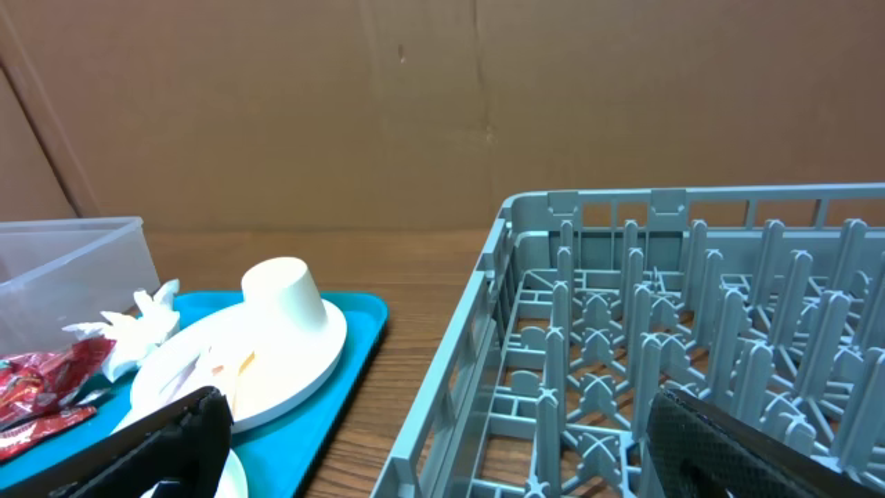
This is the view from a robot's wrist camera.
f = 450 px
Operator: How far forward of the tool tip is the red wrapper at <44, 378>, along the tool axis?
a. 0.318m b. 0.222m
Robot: b
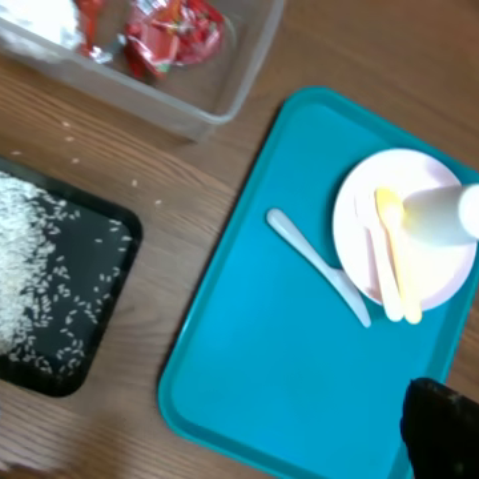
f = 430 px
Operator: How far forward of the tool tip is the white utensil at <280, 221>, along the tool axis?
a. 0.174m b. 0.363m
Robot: b
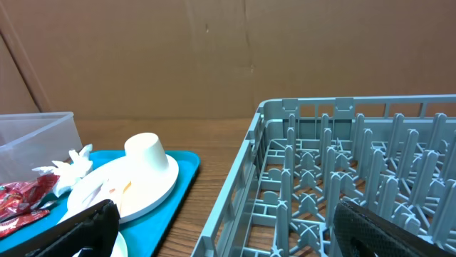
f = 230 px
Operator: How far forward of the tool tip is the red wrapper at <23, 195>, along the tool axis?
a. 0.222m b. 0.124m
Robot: a
